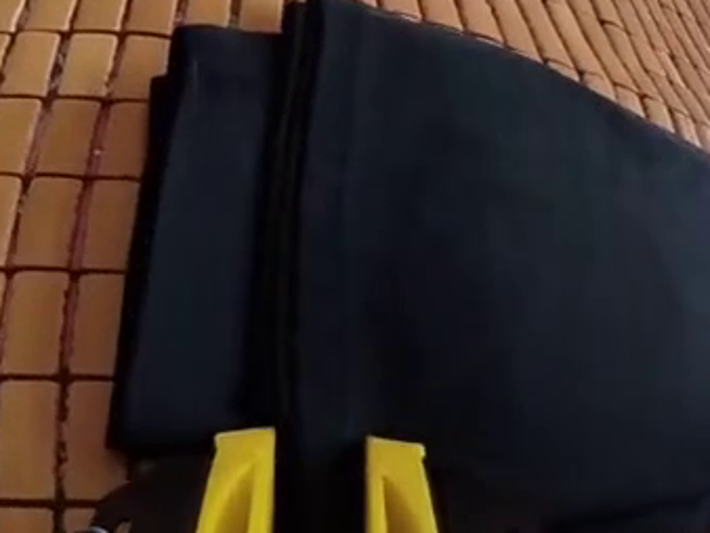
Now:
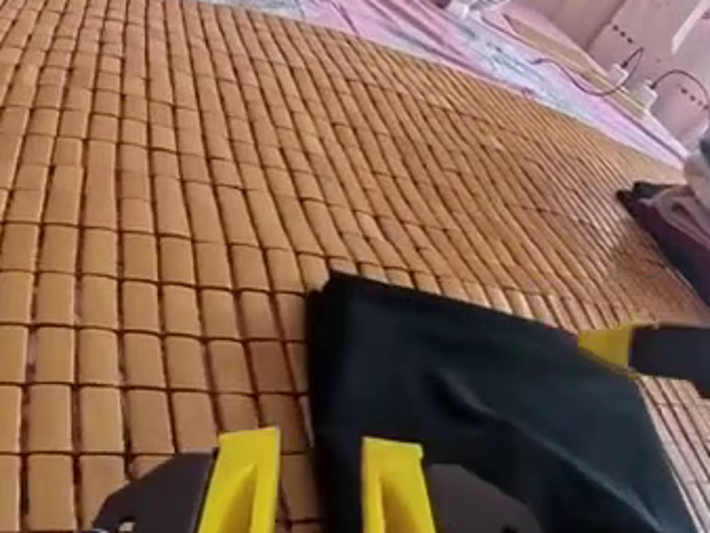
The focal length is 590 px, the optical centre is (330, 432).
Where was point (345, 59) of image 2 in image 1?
out of view
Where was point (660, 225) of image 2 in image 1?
out of view
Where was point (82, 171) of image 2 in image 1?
out of view
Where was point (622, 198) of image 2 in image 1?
out of view
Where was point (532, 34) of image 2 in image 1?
out of view
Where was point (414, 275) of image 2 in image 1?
out of view
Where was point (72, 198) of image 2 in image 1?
out of view
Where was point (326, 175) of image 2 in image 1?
out of view
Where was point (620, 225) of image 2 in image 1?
out of view
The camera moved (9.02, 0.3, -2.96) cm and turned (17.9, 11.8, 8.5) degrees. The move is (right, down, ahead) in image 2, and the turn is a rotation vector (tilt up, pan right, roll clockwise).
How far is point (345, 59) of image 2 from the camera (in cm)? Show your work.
In image 1: out of view, so can't triangulate
Estimated depth ~ 65.1 cm
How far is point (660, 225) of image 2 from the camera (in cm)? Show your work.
In image 1: out of view, so can't triangulate
Estimated depth ~ 67.6 cm
